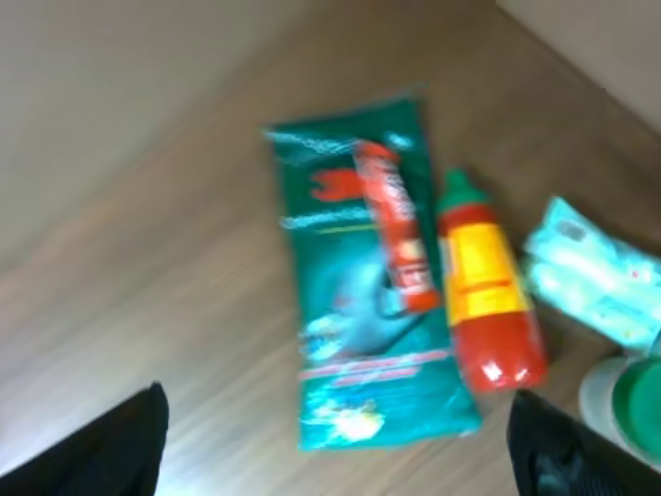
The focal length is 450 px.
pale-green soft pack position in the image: column 598, row 281
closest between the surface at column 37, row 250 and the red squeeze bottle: the red squeeze bottle
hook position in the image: not in this picture
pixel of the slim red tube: column 395, row 226
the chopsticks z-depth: can't see any chopsticks
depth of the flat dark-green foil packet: 386 millimeters
